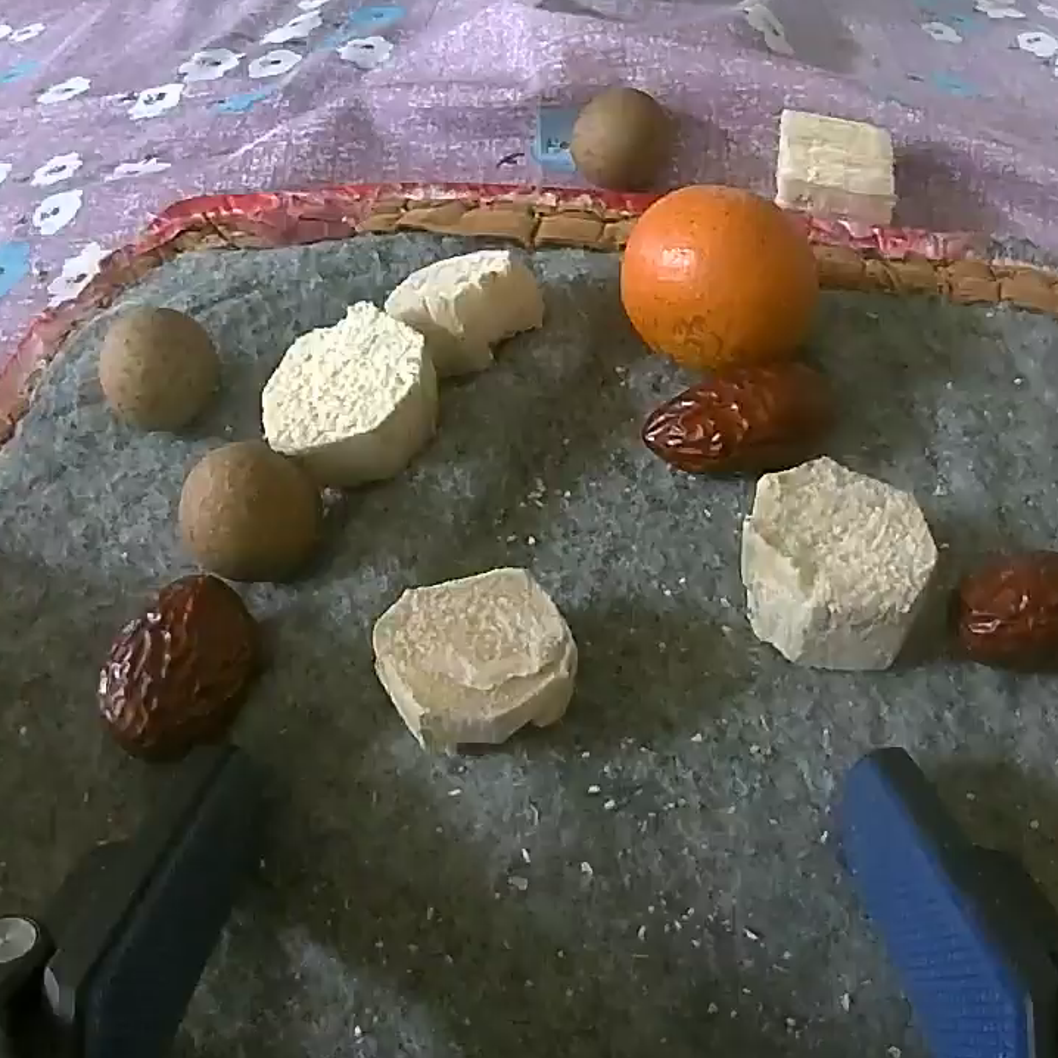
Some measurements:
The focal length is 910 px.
The estimated width of the red date is 2 centimetres.
In this image, the depth of the red date is roughly 15 centimetres.
